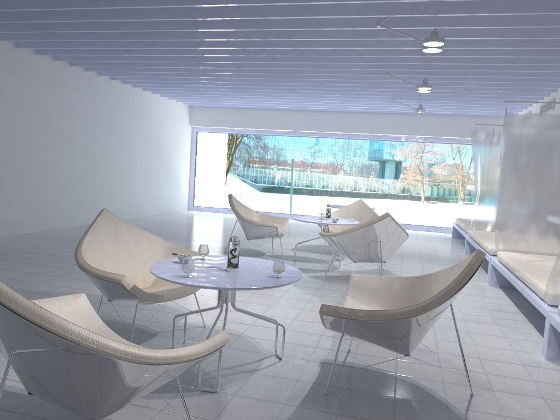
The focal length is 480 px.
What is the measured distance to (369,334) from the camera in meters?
2.31

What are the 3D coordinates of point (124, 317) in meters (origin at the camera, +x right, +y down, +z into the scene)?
(-1.08, 0.75, 3.39)

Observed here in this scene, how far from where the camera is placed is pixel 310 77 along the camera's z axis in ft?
23.3

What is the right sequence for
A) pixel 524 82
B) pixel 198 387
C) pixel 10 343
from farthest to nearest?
pixel 524 82 → pixel 198 387 → pixel 10 343

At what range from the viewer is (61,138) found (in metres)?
7.25

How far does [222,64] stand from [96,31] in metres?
1.72

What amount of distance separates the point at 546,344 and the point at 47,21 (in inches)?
208

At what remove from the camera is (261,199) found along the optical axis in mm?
12948

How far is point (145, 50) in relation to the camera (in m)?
6.21

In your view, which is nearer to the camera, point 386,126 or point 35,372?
point 35,372

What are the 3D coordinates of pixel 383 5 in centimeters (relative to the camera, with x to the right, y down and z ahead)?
(88, -173, 410)

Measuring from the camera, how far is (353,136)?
10.6 meters

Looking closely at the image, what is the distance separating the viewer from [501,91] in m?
7.12

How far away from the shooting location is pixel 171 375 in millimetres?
1639

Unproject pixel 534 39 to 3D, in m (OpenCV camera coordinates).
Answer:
(2.50, -1.68, 4.77)

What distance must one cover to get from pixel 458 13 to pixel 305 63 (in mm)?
2709

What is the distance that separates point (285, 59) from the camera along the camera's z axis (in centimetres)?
612

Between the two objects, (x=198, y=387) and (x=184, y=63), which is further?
(x=184, y=63)

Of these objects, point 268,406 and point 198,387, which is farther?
point 198,387

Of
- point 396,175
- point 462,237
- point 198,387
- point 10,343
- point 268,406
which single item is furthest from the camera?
point 396,175

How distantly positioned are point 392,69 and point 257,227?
8.66ft

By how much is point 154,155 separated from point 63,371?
347 inches

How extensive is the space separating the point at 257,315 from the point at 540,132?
389 cm
